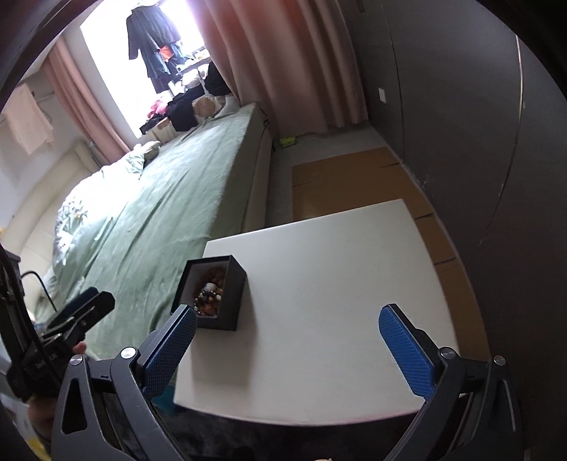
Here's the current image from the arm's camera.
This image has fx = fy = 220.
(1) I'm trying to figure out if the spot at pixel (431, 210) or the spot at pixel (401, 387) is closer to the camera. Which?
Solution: spot at pixel (401, 387)
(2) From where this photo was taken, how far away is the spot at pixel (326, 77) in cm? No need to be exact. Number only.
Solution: 120
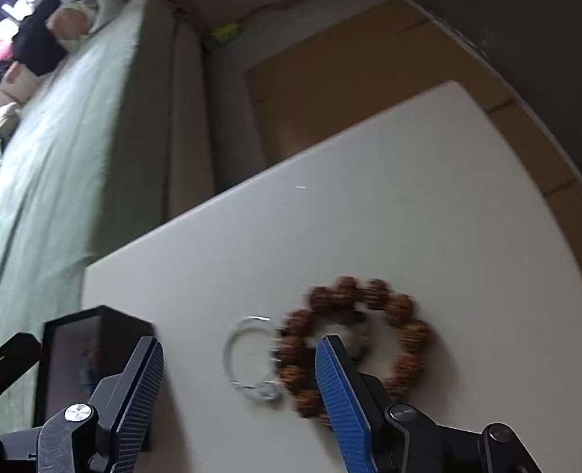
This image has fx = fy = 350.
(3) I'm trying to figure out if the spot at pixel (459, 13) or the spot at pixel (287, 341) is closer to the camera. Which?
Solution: spot at pixel (287, 341)
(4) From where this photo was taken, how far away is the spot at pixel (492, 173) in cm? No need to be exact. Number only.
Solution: 21
